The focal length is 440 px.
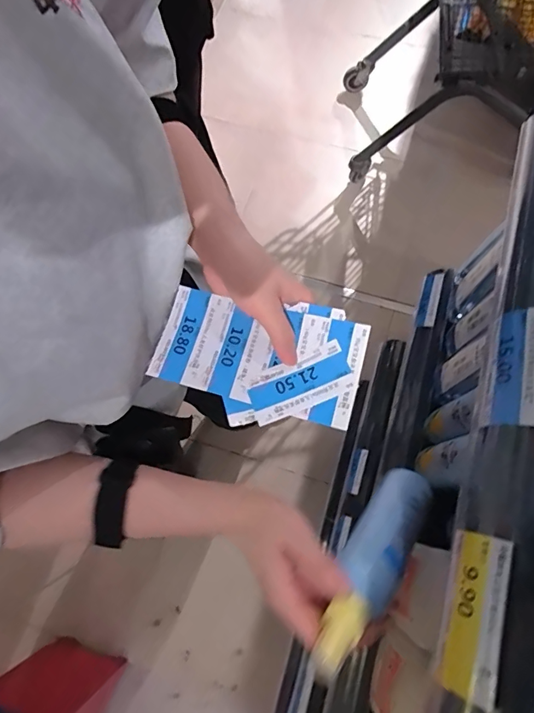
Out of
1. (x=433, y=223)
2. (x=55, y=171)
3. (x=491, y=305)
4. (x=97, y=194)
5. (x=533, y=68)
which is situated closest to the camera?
(x=55, y=171)

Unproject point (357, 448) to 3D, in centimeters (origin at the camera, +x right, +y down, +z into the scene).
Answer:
(16.7, 17.1, 81.0)

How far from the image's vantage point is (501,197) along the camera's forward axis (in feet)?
5.016

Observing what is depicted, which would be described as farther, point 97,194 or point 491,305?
point 491,305

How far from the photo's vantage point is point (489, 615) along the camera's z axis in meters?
0.232

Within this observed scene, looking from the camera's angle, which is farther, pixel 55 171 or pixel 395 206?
pixel 395 206

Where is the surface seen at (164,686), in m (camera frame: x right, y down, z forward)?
(-0.275, 0.883, 1.172)

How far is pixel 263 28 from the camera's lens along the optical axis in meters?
1.890

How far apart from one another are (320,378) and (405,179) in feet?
5.309

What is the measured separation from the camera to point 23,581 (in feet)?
4.051

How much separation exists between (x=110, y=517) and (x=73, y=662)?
3.172 feet

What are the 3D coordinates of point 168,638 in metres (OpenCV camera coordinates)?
(-0.262, 0.747, 1.159)

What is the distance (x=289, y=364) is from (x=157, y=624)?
3.771 feet

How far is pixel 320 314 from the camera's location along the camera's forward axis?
337 mm

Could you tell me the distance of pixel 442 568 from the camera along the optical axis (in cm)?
39.7

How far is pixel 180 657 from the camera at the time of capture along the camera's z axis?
1139 mm

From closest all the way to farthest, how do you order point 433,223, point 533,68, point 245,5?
point 533,68 < point 433,223 < point 245,5

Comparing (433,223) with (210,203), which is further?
(433,223)

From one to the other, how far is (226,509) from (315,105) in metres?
1.794

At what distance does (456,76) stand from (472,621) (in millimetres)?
1426

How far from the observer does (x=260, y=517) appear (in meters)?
0.336

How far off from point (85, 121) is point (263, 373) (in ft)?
0.657

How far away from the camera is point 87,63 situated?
226 mm
